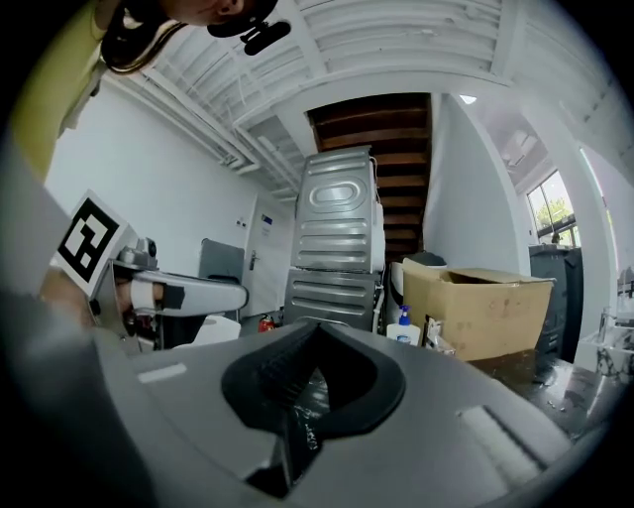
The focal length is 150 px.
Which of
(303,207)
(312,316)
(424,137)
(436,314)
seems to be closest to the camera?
(436,314)

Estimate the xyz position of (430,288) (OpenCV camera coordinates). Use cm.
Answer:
(39.0, 12.9, 44.8)

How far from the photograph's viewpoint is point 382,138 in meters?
1.269

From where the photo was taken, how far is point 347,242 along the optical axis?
79.5cm

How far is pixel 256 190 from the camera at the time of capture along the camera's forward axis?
7.764 feet

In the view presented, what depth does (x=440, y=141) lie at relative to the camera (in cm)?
109.3

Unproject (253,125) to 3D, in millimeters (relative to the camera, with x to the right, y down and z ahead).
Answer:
(-743, -1415, 1307)

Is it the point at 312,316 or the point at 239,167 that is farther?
the point at 239,167

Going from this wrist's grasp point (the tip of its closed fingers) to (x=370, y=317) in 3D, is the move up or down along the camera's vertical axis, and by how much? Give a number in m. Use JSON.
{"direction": "down", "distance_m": 0.276}

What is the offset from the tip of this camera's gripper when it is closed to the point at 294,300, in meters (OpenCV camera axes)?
(-0.135, 0.228, 0.731)

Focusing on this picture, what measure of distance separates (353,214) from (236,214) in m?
1.931

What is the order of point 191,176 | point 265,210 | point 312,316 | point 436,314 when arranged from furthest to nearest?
point 265,210 > point 191,176 > point 312,316 > point 436,314

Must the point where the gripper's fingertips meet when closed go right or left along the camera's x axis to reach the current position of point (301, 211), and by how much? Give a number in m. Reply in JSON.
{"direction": "left", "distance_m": 0.105}

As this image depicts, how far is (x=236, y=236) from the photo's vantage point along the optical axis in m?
2.066

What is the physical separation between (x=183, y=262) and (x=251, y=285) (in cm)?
113.7

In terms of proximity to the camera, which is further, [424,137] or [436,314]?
[424,137]

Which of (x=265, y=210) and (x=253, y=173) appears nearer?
(x=253, y=173)

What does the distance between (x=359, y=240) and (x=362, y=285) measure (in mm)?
232

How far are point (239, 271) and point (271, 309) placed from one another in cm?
124.4

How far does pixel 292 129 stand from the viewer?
1362 mm

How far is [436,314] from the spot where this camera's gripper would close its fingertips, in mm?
503

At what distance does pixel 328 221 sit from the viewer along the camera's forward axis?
0.854 meters

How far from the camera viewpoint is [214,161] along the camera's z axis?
161.4 centimetres

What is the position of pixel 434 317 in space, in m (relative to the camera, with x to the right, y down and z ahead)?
(0.379, 0.215, 0.399)

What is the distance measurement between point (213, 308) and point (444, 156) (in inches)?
77.21

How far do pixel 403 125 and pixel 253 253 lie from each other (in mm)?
2690

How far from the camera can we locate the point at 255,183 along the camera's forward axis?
2330mm
